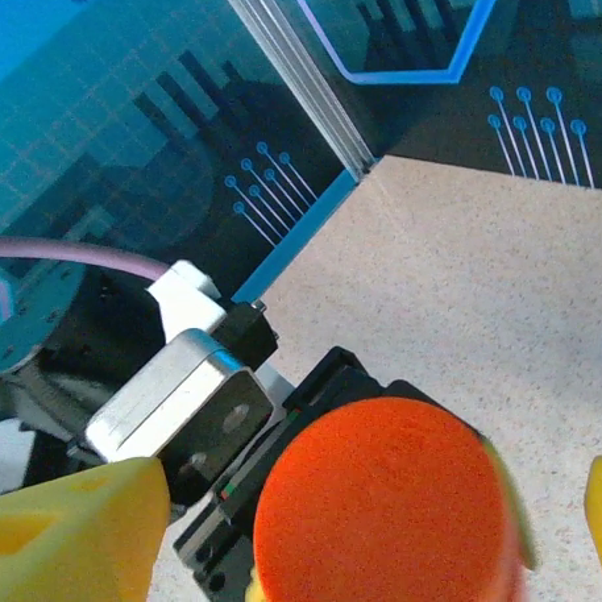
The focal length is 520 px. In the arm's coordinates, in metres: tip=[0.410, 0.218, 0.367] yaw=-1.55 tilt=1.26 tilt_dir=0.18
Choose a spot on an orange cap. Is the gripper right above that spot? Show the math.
Orange cap: pixel (382, 506)
Going straight down, the gripper lands at: (388, 493)
Offset right in the image ≈ -0.002 m
Offset up in the image ≈ -0.002 m
Image right, in the arm's axes = (cos(yaw), sin(yaw)) = (cos(-1.55), sin(-1.55)) = (0.021, -1.000)
Image up, in the arm's axes = (-sin(yaw), cos(yaw)) = (1.000, 0.021)
Move = offset right · image right + offset up · image up = -0.002 · (0.021, -1.000) + (-0.002) · (1.000, 0.021) = (-0.002, 0.002) m
Target = tip + move = (0.410, 0.218) + (-0.002, 0.002) = (0.408, 0.220) m
Distance to move = √((-0.002)² + 0.002²) = 0.003 m
Lined up (within 0.02 m)? 0.003 < 0.02, so yes
